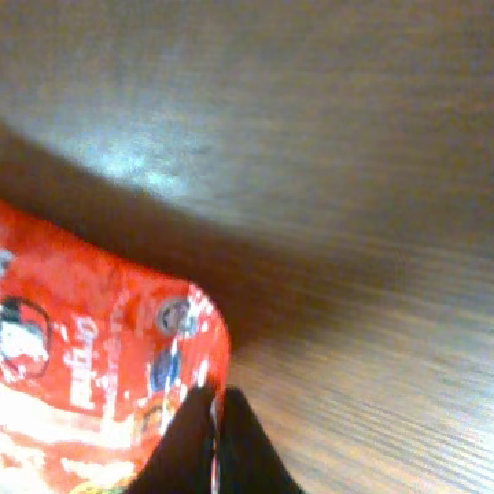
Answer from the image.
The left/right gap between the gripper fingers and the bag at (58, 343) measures 3.5cm left.
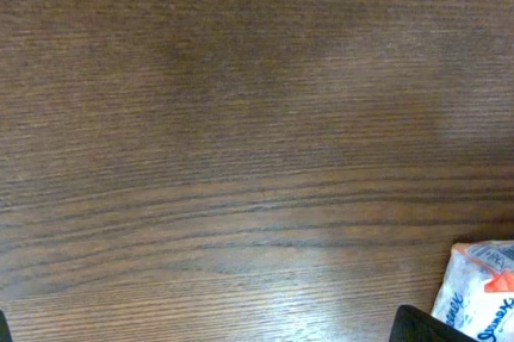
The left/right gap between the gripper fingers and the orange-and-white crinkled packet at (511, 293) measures 13.4cm right.
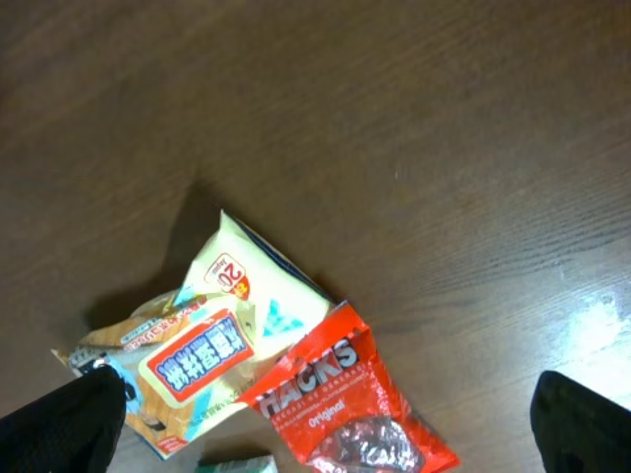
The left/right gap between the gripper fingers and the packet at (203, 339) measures 9.3cm left.
